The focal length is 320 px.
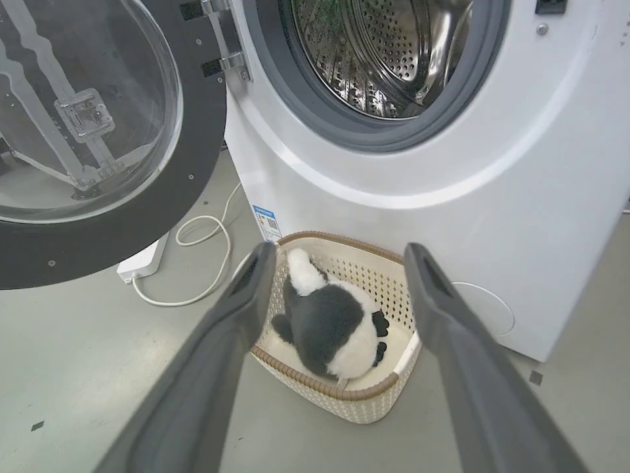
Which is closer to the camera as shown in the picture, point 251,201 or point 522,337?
point 522,337

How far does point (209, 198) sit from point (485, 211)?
3.042ft

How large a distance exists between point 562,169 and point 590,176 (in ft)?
0.08

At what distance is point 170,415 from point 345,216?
19.26 inches

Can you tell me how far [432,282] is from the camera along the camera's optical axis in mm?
92

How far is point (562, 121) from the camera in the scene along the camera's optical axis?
10.38 inches

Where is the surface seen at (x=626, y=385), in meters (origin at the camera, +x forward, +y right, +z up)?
(0.433, 0.455, -0.218)

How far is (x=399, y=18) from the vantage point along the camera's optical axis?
2.107ft

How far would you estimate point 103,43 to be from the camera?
0.38m

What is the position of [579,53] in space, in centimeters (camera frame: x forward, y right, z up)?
(23.8, 21.1, 14.6)

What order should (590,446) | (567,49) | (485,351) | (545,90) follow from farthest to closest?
(590,446) → (545,90) → (567,49) → (485,351)

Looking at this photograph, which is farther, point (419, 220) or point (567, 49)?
point (419, 220)

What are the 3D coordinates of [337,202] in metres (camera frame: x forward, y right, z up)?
(0.528, 0.037, 0.057)

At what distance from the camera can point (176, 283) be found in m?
0.80

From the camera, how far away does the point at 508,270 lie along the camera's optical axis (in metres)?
0.39

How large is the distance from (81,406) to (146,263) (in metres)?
0.35

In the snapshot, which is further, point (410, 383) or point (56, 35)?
point (410, 383)

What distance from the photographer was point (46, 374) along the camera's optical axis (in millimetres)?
666

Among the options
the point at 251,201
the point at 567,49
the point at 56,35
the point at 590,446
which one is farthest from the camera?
the point at 251,201

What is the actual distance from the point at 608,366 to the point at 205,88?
0.74 meters

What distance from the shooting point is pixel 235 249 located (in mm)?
851

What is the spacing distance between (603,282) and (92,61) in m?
0.87

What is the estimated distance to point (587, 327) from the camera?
50.8 centimetres
